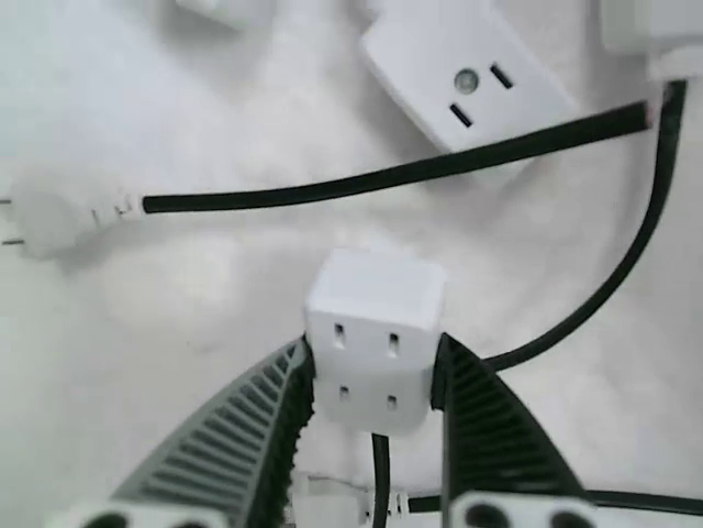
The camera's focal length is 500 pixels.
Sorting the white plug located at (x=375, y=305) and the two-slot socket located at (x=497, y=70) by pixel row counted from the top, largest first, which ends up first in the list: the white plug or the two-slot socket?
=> the white plug
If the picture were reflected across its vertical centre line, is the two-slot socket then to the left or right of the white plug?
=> left
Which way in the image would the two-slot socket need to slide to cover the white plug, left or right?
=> left
